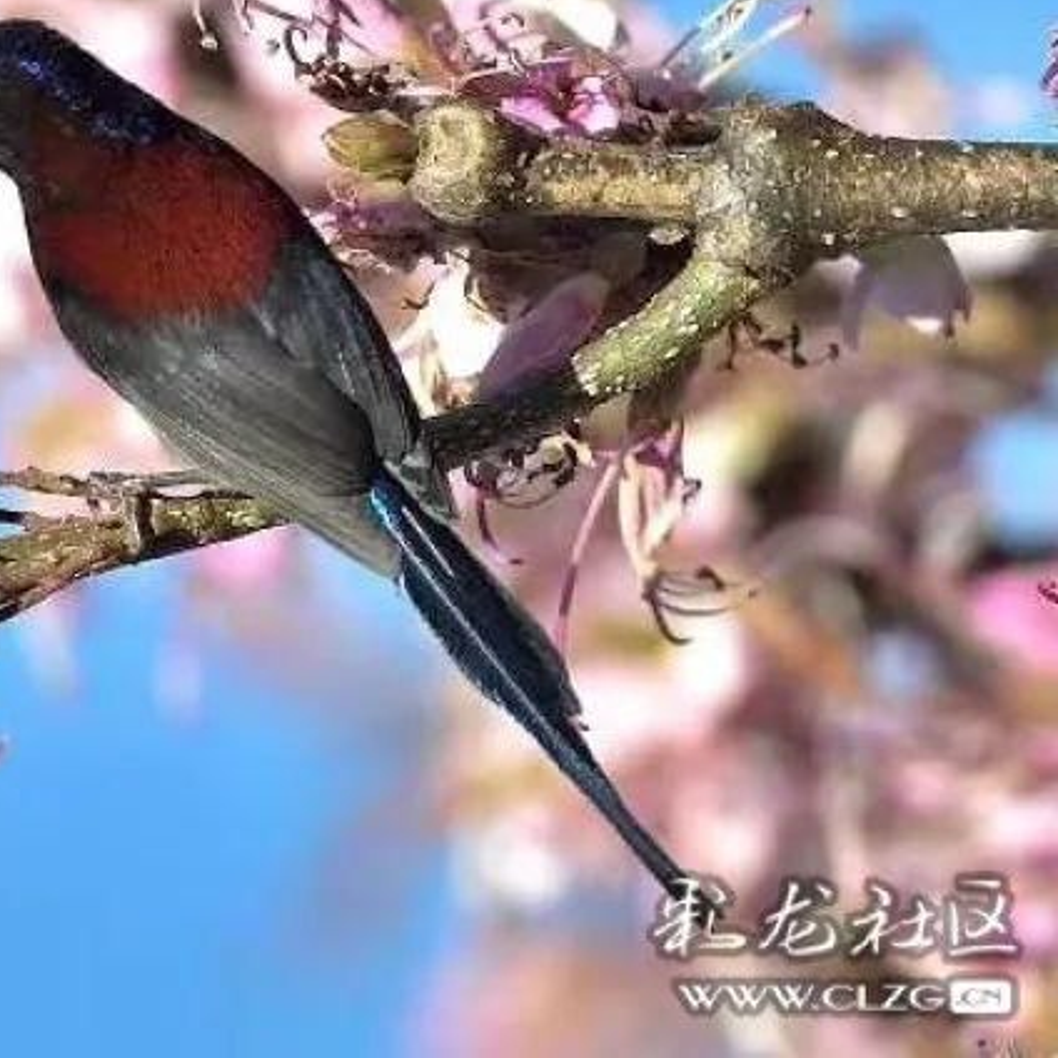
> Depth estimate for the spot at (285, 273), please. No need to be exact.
approximately 42 cm
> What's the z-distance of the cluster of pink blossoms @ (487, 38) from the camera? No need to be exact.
approximately 45 cm
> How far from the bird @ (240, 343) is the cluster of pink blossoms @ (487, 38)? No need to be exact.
approximately 6 cm
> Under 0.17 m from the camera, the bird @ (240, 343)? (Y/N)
N
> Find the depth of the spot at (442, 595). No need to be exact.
approximately 40 cm
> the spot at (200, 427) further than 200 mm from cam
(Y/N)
Y
